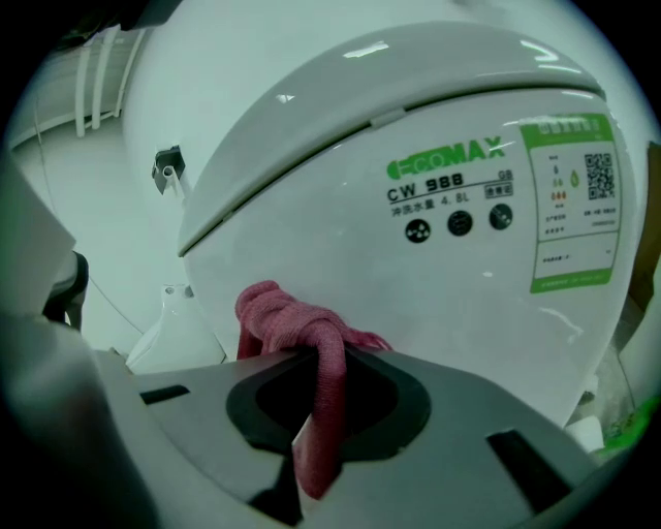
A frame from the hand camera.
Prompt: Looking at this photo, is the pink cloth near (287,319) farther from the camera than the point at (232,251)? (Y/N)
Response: N.

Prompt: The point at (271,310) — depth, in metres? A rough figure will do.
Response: Approx. 0.09 metres.

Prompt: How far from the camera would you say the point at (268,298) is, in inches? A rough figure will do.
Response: Approx. 4 inches.

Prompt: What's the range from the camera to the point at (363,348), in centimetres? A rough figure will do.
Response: Approx. 8 centimetres.

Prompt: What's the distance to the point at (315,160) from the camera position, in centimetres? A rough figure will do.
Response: Approx. 6 centimetres.

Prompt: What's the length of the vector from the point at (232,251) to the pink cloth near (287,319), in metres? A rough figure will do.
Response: Approx. 0.07 metres.

